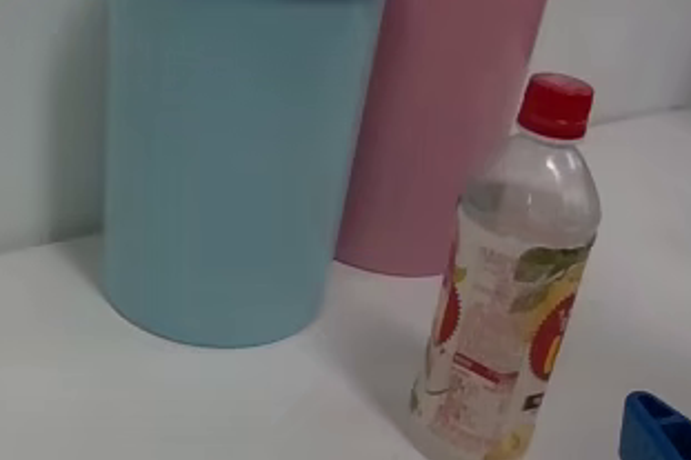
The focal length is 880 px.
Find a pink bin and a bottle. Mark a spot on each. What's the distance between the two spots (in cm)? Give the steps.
Pink bin: at (456, 34), depth ≈ 52.2 cm
Bottle: at (518, 252), depth ≈ 37.8 cm
Offset across the image ≈ 11.8 cm
Depth offset = 52.2 - 37.8 = 14.4 cm
Straight-line distance = sqrt(offset across the image^2 + depth offset^2) = sqrt(11.8^2 + 14.4^2) = 18.6 cm
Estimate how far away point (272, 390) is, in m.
0.467
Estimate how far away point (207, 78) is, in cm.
42.8
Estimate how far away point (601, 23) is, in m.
0.860
